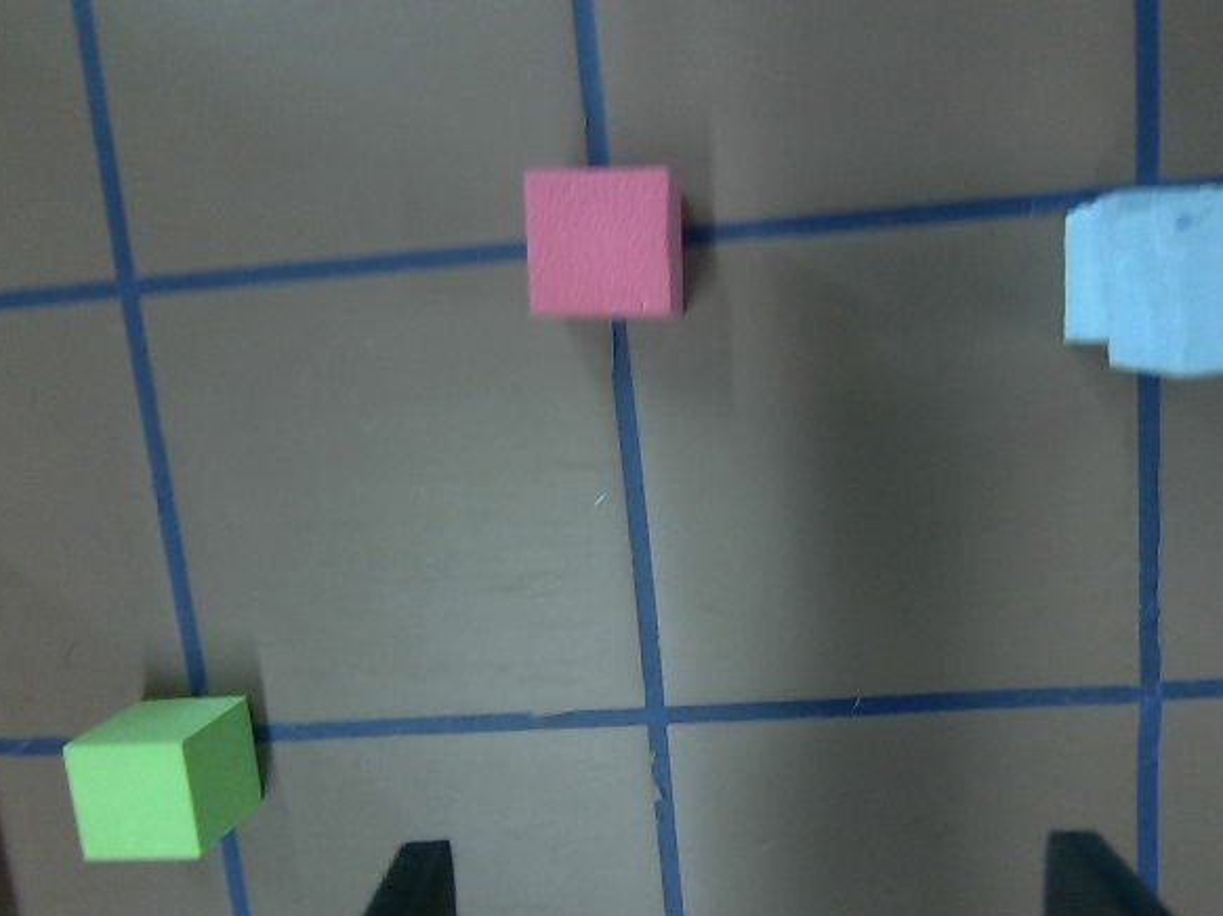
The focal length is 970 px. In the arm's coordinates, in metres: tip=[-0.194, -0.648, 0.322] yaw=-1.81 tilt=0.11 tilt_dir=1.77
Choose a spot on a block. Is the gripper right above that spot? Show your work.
Block: at (164, 776)
Going straight down, the gripper lands at: (757, 524)
Offset right in the picture ≈ -0.277 m
Offset up in the picture ≈ -0.111 m
Picture right, in the arm's axes = (cos(yaw), sin(yaw)) = (cos(-1.81), sin(-1.81)) = (-0.237, -0.972)
Picture up, in the arm's axes = (-sin(yaw), cos(yaw)) = (0.972, -0.237)
Move = offset right × picture right + offset up × picture up = -0.277 × (-0.237, -0.972) + (-0.111) × (0.972, -0.237) = (-0.042, 0.296) m
New position = tip + move = (-0.194, -0.648) + (-0.042, 0.296) = (-0.236, -0.352) m
Distance to move = √((-0.042)² + 0.296²) = 0.299 m
Lined up (within 0.02 m)? 0.299 ≥ 0.02, so no
